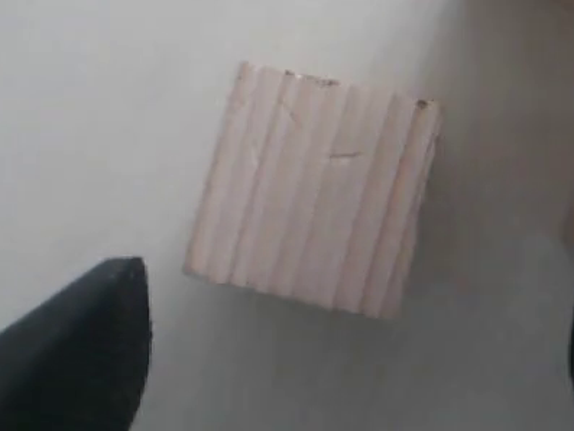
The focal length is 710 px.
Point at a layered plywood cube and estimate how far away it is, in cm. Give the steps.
Pixel: (308, 217)
Edges: (291, 296), (340, 85)
Size in the image = sqrt((340 - 291)^2 + (296 - 85)^2) = 217 px
Actual size ≈ 4.7 cm
Distance from the camera = focal length * actual size / size in the image = 710 * 4.7 / 217 = 15.4 cm
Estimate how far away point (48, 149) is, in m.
0.209
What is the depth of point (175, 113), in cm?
21.0
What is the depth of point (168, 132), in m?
0.209
